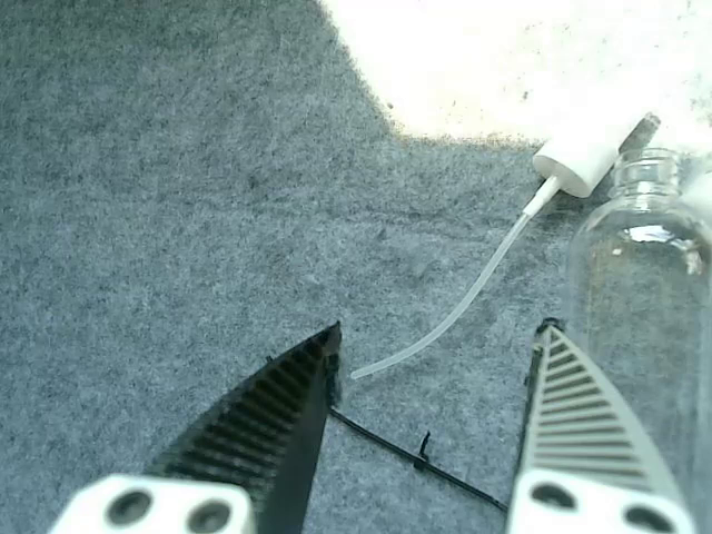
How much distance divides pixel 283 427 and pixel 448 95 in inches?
6.23

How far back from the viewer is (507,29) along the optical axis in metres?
0.202

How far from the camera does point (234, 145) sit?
242mm

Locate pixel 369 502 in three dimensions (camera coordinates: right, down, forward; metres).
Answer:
(0.006, 0.090, 0.192)

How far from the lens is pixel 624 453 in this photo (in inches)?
3.30

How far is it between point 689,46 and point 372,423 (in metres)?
0.179

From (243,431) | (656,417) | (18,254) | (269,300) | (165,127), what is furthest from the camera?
(18,254)

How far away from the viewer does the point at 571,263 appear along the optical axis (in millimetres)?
179

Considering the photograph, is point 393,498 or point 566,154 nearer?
point 566,154

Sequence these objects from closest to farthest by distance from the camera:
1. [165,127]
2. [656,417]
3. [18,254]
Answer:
[656,417] < [165,127] < [18,254]

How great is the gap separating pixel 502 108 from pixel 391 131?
0.149 feet

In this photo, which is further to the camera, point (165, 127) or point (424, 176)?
point (165, 127)

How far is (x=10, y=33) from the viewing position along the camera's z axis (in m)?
0.321

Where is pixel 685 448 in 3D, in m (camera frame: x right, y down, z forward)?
(0.104, 0.058, 0.159)

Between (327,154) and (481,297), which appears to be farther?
(327,154)

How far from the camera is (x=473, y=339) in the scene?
0.615ft

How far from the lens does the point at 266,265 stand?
0.225m

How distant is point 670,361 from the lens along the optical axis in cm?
16.4

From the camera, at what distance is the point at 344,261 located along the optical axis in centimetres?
21.2

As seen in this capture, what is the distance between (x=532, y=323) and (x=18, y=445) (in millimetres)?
264

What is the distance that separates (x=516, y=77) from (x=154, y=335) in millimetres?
198

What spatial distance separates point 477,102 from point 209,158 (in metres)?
0.129

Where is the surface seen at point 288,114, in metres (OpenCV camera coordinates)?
(-0.031, -0.071, 0.234)
